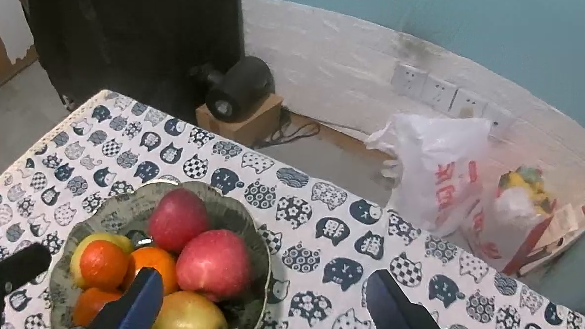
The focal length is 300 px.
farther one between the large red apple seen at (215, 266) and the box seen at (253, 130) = The box
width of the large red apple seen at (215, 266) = 0.069 metres
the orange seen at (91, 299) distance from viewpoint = 0.241 metres
